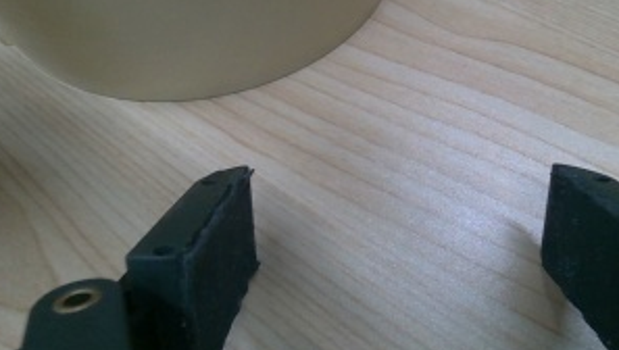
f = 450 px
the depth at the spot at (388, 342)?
approximately 3.7 in

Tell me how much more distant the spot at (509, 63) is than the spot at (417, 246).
approximately 0.9 in

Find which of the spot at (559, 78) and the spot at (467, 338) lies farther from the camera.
the spot at (559, 78)

